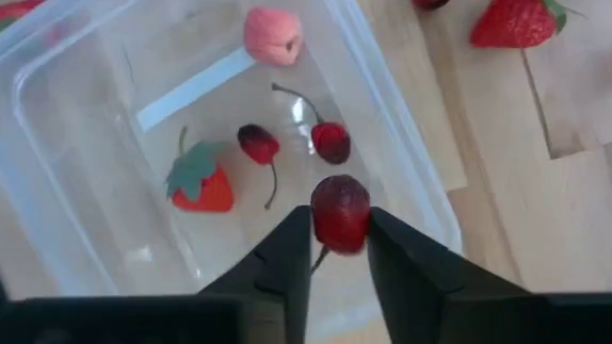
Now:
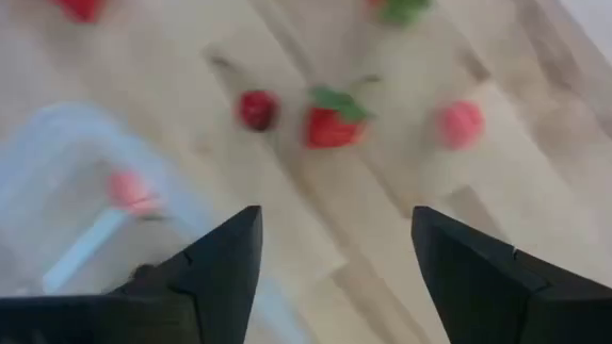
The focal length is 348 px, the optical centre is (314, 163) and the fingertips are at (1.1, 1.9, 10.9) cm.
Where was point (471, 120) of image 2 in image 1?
out of view
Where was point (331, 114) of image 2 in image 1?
out of view
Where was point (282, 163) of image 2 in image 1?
[429, 56]
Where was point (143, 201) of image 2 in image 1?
[290, 46]
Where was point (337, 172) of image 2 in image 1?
[490, 82]
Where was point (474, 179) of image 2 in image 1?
out of view
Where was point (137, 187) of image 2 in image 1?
[285, 27]
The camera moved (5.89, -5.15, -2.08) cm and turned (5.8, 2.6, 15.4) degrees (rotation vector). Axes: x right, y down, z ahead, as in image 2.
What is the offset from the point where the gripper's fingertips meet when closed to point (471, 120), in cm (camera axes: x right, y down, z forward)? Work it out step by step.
Same point in image 1: out of view, so can't triangulate
Depth by eye ≈ 18.3 cm
Right of the camera = (x - centre x) · depth / focal length = (471 - 314) · 18.3 / 348 = 8.3 cm
Down from the camera = (y - centre y) · depth / focal length = (120 - 163) · 18.3 / 348 = -2.3 cm
Offset = (right, down, depth) - fingertips = (8.3, -2.3, 18.3) - (1.1, 1.9, 10.9) = (7.2, -4.2, 7.4) cm
Between the fingers? no
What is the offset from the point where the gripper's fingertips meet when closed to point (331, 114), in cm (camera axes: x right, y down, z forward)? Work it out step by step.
Same point in image 1: out of view, so can't triangulate
Depth by eye ≈ 17.8 cm
Right of the camera = (x - centre x) · depth / focal length = (331 - 314) · 17.8 / 348 = 0.9 cm
Down from the camera = (y - centre y) · depth / focal length = (114 - 163) · 17.8 / 348 = -2.5 cm
Offset = (right, down, depth) - fingertips = (0.9, -2.5, 17.8) - (1.1, 1.9, 10.9) = (-0.2, -4.4, 6.9) cm
Between the fingers? no
